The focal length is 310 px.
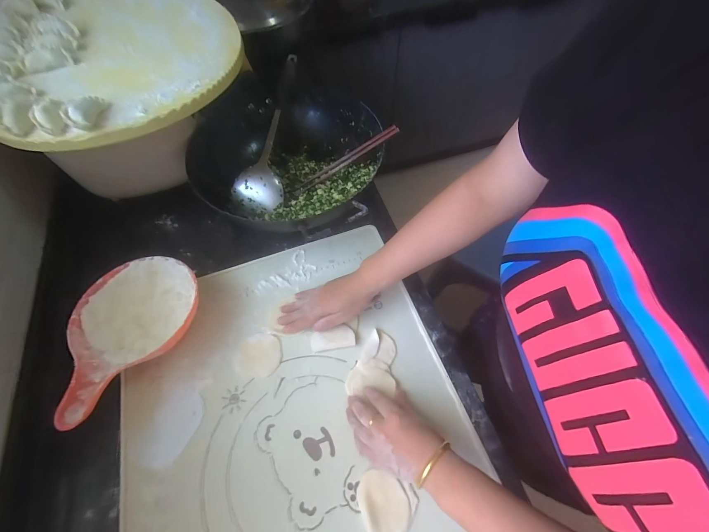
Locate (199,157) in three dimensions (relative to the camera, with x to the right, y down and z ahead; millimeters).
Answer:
(-276, -193, 544)

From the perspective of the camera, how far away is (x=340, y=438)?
15.73 inches

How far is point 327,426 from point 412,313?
201 millimetres

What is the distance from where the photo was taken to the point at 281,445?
397 millimetres

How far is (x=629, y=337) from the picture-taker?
6.88 inches

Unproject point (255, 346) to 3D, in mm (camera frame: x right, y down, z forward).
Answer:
(-147, 120, 455)

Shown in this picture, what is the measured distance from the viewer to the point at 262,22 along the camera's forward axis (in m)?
0.70

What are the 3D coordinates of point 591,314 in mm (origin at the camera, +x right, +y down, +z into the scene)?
(149, 30, 193)

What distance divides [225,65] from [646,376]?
23.21 inches

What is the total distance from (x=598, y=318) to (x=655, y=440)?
66mm

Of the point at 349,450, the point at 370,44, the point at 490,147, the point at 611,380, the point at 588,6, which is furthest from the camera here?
the point at 490,147

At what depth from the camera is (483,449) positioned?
381 millimetres

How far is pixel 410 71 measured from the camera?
1083 millimetres

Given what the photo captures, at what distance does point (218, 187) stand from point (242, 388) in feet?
1.15

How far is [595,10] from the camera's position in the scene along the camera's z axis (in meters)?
1.23

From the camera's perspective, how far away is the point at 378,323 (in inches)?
18.51

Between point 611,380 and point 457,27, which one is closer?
point 611,380

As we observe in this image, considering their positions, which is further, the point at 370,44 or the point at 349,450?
the point at 370,44

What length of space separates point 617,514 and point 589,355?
0.09 m

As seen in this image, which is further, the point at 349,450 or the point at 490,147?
the point at 490,147

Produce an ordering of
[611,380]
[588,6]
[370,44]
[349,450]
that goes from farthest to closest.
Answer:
1. [588,6]
2. [370,44]
3. [349,450]
4. [611,380]

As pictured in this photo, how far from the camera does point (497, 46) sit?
1162 mm

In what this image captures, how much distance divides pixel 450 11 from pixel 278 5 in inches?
25.29
